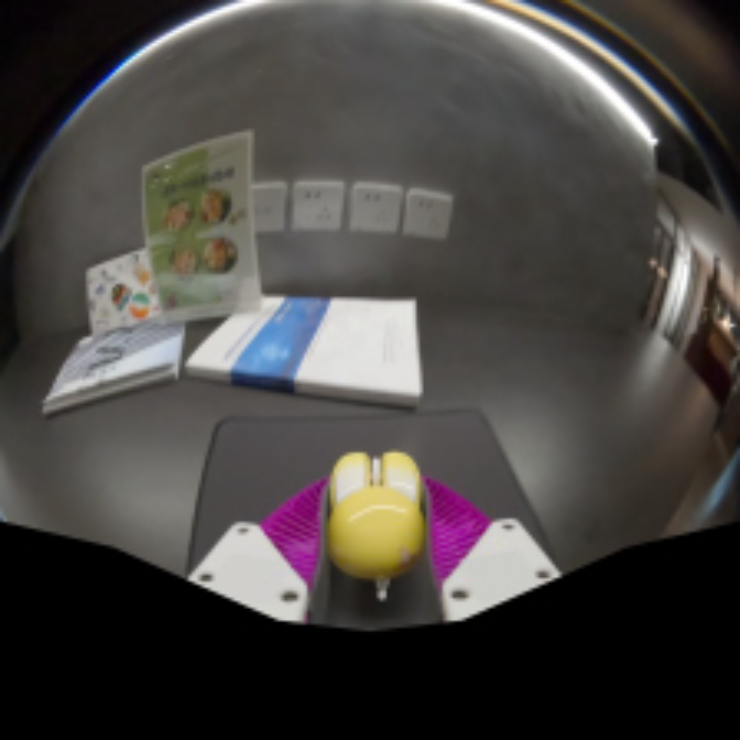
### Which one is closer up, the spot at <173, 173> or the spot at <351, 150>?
The spot at <173, 173>.

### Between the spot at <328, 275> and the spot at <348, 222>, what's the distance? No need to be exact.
11 cm.

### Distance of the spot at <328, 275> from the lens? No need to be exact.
53 cm.

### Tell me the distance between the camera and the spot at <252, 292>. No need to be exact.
45 cm.

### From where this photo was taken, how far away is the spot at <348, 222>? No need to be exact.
48 cm.

